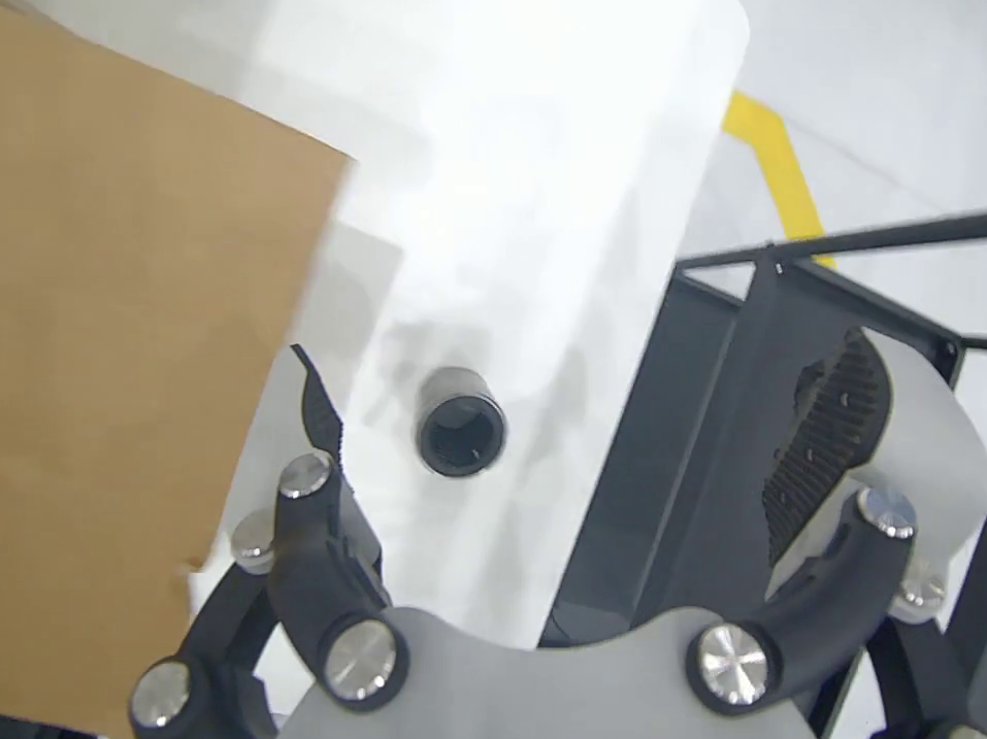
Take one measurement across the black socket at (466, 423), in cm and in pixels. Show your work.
True size ≈ 4.7 cm
Edges: (416, 423), (505, 423)
Size in pixels = 505 − 416 = 89 px
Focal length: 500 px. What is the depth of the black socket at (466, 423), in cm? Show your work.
Depth = focal length × true size / size in pixels = 500 × 4.7 / 89 = 26.4 cm
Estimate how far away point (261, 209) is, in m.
0.151
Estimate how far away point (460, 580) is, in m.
0.349
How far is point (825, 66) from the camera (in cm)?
111.9
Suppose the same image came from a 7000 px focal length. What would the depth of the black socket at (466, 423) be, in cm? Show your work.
Depth = focal length × true size / size in pixels = 7000 × 4.7 / 89 = 369.7 cm
